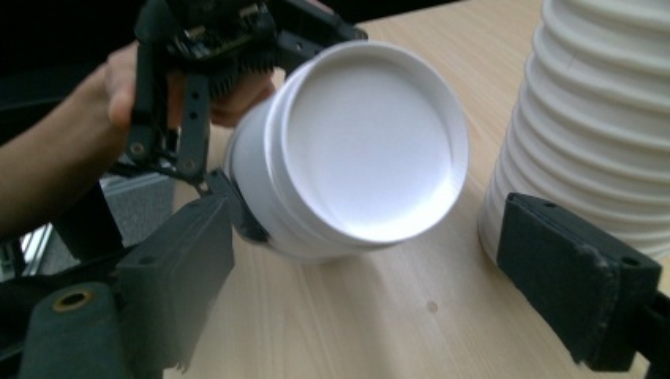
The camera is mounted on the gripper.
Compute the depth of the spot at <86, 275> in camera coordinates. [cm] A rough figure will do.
39 centimeters
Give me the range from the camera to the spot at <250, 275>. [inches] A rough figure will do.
9 inches
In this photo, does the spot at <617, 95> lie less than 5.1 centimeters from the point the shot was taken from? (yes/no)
No
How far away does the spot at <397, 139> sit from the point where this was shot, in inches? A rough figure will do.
4 inches
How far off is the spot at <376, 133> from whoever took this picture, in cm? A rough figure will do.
11 centimeters
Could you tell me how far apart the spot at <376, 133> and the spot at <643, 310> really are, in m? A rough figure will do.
0.07 meters
